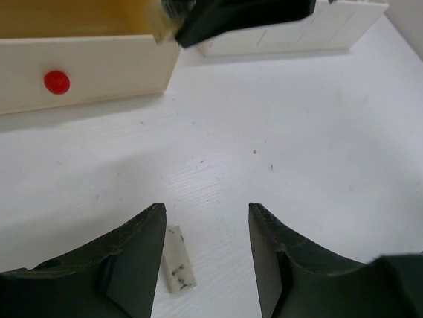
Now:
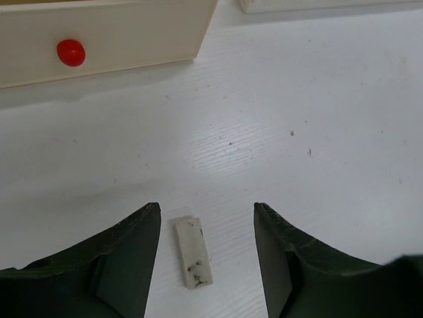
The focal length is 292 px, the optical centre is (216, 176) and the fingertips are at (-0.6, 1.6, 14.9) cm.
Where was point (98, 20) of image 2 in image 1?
[83, 54]
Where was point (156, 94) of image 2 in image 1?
[132, 120]
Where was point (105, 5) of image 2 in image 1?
[90, 41]
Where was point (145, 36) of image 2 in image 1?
[123, 69]
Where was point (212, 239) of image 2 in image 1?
[192, 246]
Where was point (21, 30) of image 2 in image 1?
[16, 60]
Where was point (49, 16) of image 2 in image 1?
[41, 49]
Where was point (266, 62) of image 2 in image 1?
[226, 95]
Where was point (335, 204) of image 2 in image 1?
[299, 211]
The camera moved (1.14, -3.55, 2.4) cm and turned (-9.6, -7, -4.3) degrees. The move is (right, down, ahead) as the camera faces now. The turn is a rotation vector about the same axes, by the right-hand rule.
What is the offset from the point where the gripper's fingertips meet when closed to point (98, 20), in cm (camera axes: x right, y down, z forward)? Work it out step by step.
In image 1: (83, 54)
Lens distortion: small
Corrected for the turn = (83, 54) rotated by (9.6, 7, 4.3) degrees = (126, -10)
Shift in y = -10 − 20 = -30 px
Pixels from centre = -10 − 176 = -186 px
Depth = (focal length × move down − pixels from centre × move ahead) ÷ shift = (292 × (-3.55) − (-186) × 2.4) ÷ (-30) = (-1036.6 − (-446.4)) ÷ (-30) = -590.2 ÷ (-30) = 19.7 cm
Right of the camera ≈ -8.1 cm
Down from the camera ≈ -10.6 cm
From the fingertips = (right, down, depth) − fingertips = (-8.1, -10.6, 19.7) − (-0.6, 1.6, 14.9) = (-7.5, -12.2, 4.8) cm
Would closing now pinch that exact spot? no
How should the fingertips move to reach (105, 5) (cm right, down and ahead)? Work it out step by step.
In image 1: (90, 41)
Lens distortion: small
Corrected for the turn = (90, 41) rotated by (9.6, 7, 4.3) degrees = (133, -25)
Shift in y = -25 − 5 = -30 px
Pixels from centre = -25 − 176 = -201 px
Depth = (focal length × move down − pixels from centre × move ahead) ÷ shift = (292 × (-3.55) − (-201) × 2.4) ÷ (-30) = (-1036.6 − (-482.4)) ÷ (-30) = -554.2 ÷ (-30) = 18.5 cm
Right of the camera ≈ -7.1 cm
Down from the camera ≈ -11.0 cm
From the fingertips = (right, down, depth) − fingertips = (-7.1, -11.0, 18.5) − (-0.6, 1.6, 14.9) = (-6.5, -12.6, 3.6) cm
Would closing now pinch that exact spot? no
